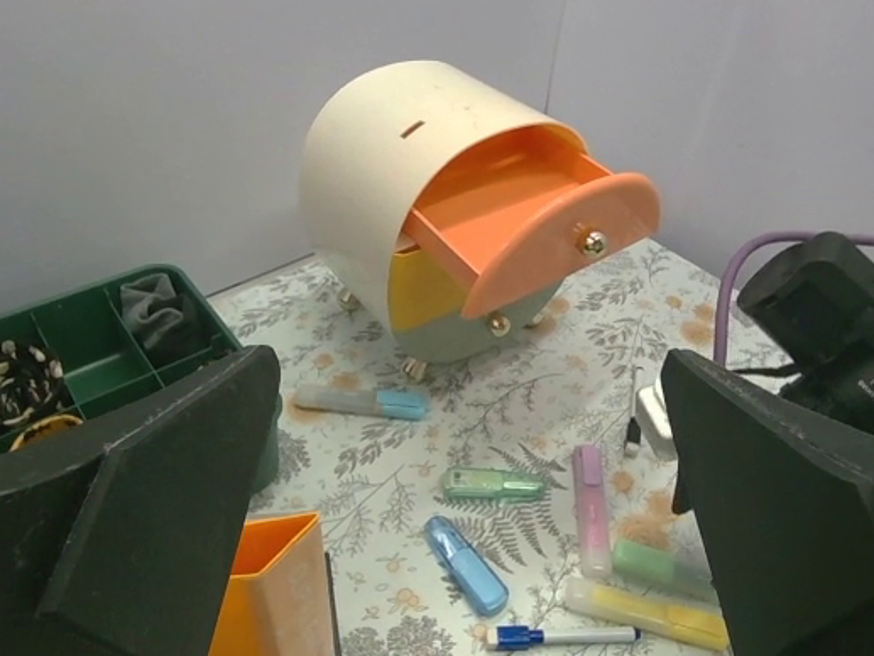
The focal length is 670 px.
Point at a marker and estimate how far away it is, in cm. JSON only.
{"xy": [509, 639], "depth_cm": 45.5}
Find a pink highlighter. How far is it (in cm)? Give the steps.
Pixel: (592, 509)
Endpoints: (586, 445), (597, 578)
Size in the image = √((597 − 586)² + (578 − 445)²) = 133 px
True size ≈ 11.3 cm
Distance = focal length × true size ÷ size in the image = 670 × 11.3 ÷ 133 = 56.9 cm
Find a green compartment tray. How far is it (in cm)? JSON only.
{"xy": [92, 340], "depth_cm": 60.4}
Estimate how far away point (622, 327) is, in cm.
73.9
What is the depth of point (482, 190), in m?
0.587
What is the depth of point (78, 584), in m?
0.077
